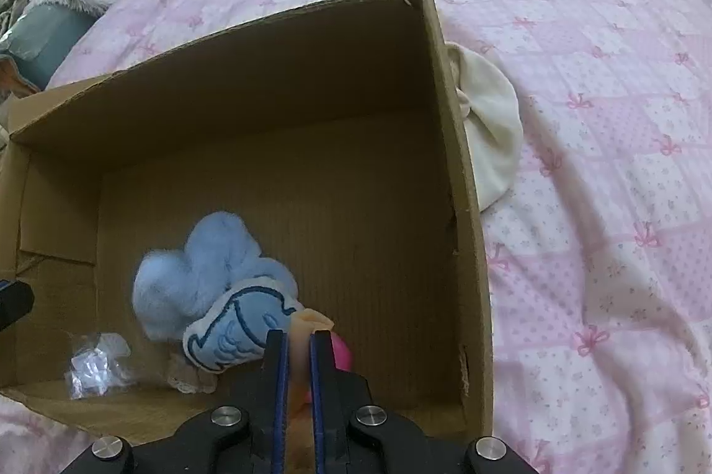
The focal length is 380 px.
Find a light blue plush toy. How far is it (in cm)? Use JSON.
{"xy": [213, 296], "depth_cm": 20.1}
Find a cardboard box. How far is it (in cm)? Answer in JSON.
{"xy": [313, 122], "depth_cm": 24.1}
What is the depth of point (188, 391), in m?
0.233
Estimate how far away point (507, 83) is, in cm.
23.7
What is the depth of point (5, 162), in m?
0.211
